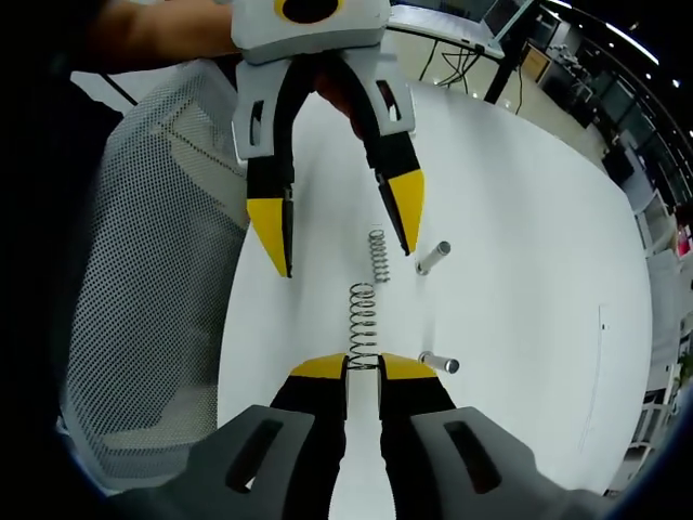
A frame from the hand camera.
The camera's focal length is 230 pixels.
point (329,217)–point (295,187) distance (centimetres)	6
depth at point (295,187) (centimetres)	26
point (390,106) distance to camera (centimetres)	11
